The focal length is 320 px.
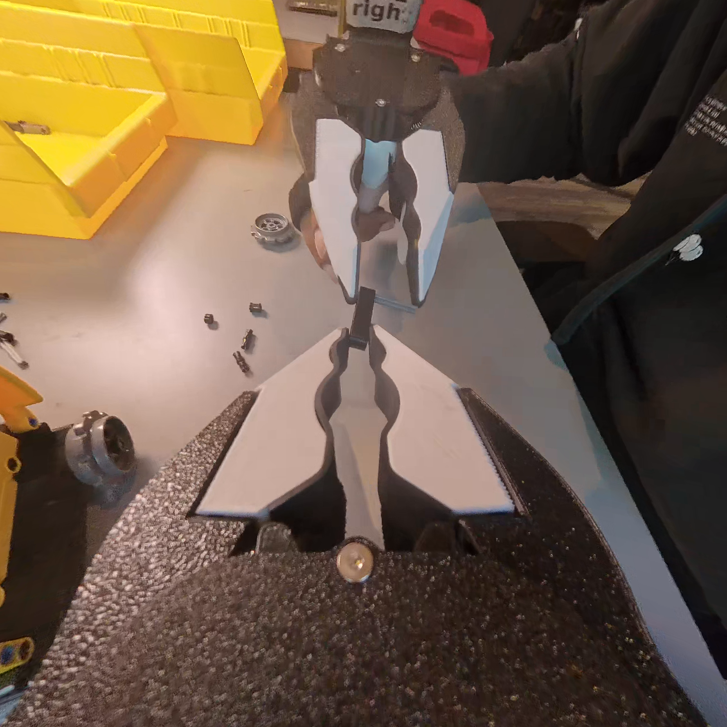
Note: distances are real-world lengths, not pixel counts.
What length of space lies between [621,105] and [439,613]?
1.365ft

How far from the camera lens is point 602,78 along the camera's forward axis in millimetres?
273

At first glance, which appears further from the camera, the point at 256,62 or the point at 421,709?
the point at 256,62

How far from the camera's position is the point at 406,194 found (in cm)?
17.9

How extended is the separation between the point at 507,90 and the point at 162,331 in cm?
37.0

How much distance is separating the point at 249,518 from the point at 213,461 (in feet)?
0.060

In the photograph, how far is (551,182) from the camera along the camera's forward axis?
6.676 feet

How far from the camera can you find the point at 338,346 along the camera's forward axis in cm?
11.9

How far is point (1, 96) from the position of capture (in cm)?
33.9

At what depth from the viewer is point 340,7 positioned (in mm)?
173

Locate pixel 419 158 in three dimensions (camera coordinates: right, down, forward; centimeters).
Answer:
(3.0, -11.1, 17.1)

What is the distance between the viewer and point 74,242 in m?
0.270

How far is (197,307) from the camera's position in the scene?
0.244 m

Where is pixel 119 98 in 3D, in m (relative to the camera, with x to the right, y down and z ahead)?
(-0.260, -0.284, 0.336)

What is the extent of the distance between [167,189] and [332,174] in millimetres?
267

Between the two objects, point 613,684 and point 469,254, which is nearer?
point 613,684

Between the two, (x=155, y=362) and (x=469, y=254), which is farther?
(x=469, y=254)

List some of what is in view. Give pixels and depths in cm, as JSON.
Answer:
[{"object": "small black plastic beam", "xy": [363, 318], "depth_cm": 14.5}, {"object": "grey tabletop", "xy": [152, 296], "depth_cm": 24.6}, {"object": "grey toothed wheel hub", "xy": [273, 230], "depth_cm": 29.1}, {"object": "yellow brick-built vehicle", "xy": [5, 474], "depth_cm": 12.5}]
